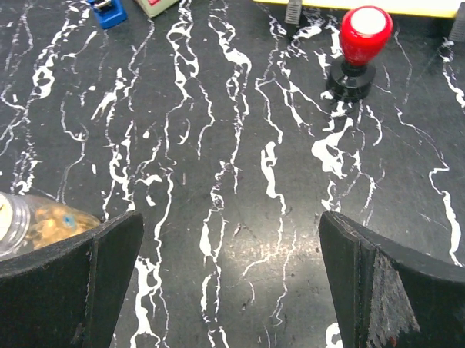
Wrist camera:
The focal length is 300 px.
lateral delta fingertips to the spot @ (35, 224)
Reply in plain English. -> My estimate is 5.0 inches left.
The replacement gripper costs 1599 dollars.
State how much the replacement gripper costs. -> 1599 dollars
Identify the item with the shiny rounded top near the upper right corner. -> It is a red, rounded object sitting on a black base, though its exact purpose is unclear.
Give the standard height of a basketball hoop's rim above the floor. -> 10 feet (about 3.05 m)
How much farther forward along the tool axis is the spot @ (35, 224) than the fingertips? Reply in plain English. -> Roughly 0.8 inches ahead of the tips.
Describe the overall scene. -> Two dark gripper fingers reach in over a black surface with white marble-like veins. A brownish cylindrical object lies at the left, and a red-topped object with a black base stands at the upper right. Parts of a blue item and a pale yellowish item show along the top edge.
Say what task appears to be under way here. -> Possibly picking up tabletop objects; unclear
